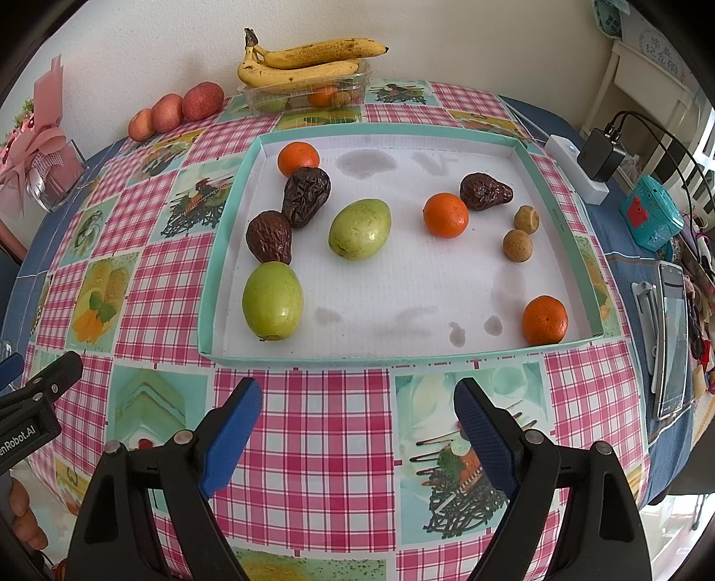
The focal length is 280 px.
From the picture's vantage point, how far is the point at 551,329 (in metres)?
0.15

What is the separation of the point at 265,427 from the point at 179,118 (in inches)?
21.41

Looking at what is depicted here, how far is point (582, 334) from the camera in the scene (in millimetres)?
171

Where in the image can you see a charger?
[601, 154]

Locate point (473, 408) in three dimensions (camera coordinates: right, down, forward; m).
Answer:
(0.043, 0.037, 0.089)

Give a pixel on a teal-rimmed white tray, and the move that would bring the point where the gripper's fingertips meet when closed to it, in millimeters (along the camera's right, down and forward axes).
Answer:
(214,277), offset (-105, -58, 52)

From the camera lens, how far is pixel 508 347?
0.584 feet

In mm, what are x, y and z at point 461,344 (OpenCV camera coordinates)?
(73, 26, 180)

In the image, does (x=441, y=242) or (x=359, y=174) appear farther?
(x=359, y=174)

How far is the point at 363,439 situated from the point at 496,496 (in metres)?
0.10

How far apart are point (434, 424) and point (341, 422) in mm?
60

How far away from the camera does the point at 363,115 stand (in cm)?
30.2

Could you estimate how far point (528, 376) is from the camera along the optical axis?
0.17 metres

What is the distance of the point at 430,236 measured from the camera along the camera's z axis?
0.21 meters

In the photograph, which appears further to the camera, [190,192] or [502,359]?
[190,192]

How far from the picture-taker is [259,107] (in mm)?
307

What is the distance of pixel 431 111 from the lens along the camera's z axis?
31.8 cm

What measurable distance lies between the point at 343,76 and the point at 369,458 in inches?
16.35

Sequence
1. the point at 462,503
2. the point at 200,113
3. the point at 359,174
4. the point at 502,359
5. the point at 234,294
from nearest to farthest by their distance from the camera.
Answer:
the point at 462,503
the point at 502,359
the point at 234,294
the point at 359,174
the point at 200,113
